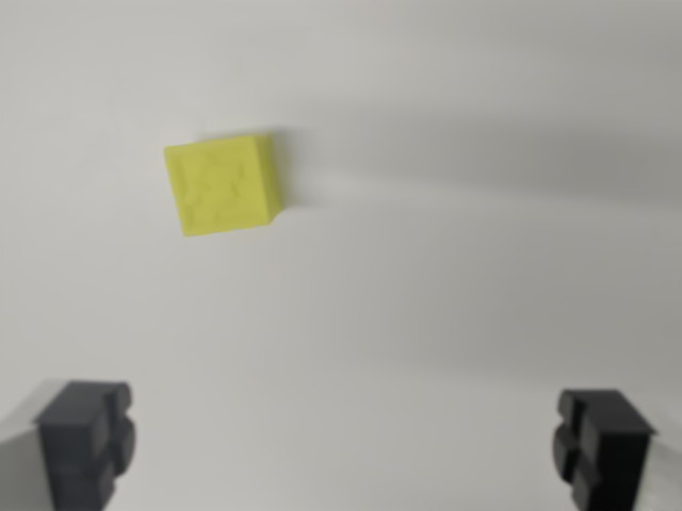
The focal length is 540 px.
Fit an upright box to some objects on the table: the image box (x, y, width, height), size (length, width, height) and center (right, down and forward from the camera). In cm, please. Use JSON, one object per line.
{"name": "yellow cube", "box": [165, 135, 117, 100], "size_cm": [5.8, 5.3, 5.3], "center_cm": [-7.0, -4.8, 34.8]}

